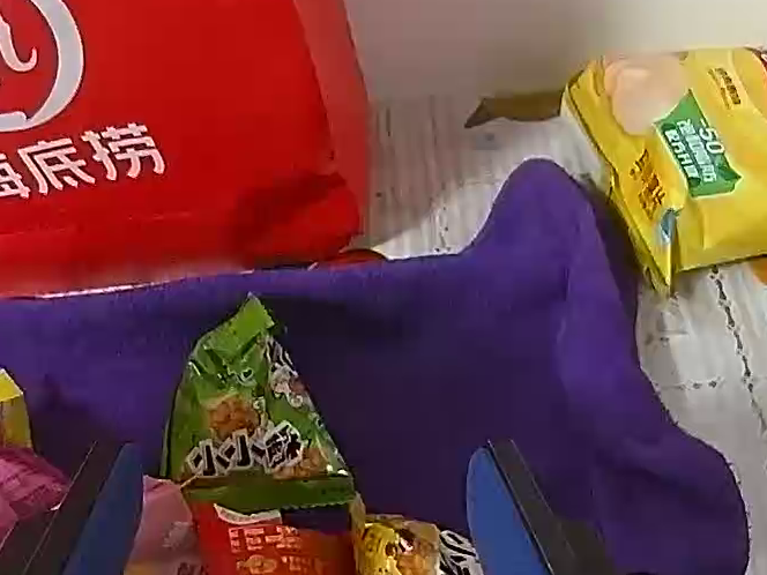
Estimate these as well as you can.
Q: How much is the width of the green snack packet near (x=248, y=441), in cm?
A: 6.0
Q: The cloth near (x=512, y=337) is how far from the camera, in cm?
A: 26.0
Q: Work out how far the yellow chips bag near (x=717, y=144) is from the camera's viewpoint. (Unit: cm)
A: 24.7
